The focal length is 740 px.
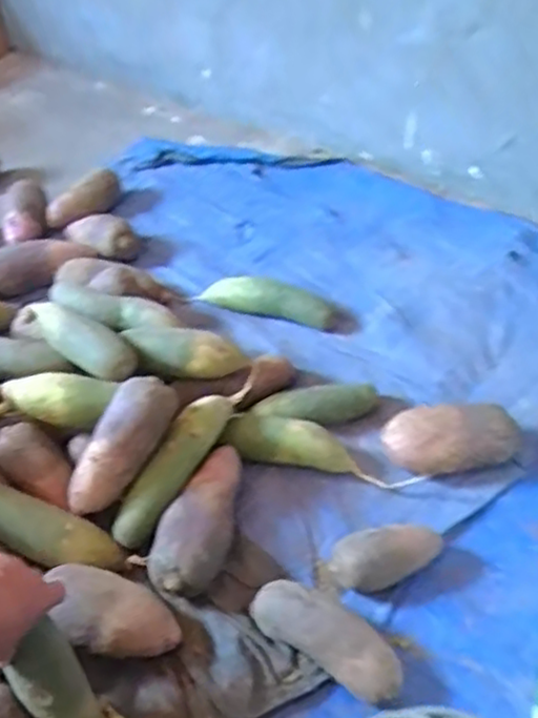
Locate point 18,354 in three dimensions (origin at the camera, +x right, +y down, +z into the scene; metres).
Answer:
(-0.320, -0.005, 0.917)

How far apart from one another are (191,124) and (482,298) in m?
0.749

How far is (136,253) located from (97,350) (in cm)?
33.1

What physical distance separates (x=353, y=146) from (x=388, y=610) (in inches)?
32.33

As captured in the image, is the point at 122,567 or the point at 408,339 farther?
the point at 408,339

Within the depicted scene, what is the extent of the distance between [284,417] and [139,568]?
0.247m

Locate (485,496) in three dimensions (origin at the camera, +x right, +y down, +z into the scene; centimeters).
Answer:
(24.8, 15.9, 87.8)

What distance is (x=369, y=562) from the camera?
0.788 m

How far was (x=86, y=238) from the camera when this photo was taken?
1171 mm

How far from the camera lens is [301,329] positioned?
1.053m

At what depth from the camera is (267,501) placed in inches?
34.30

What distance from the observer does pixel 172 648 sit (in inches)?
29.26

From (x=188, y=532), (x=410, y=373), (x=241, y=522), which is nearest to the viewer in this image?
(x=188, y=532)

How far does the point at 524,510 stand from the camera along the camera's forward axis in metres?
0.861

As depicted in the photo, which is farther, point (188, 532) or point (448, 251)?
point (448, 251)

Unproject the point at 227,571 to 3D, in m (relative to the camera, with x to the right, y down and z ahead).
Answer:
(-0.046, 0.232, 0.805)

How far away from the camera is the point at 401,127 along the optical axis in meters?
1.231

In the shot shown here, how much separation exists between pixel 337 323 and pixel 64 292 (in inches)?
15.05

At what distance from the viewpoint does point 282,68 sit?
4.399 feet

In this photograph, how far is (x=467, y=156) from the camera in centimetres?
120.4

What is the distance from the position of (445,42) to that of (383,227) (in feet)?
0.934

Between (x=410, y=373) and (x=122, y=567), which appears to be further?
(x=410, y=373)

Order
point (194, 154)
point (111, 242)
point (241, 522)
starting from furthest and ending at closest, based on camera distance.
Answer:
point (194, 154), point (111, 242), point (241, 522)
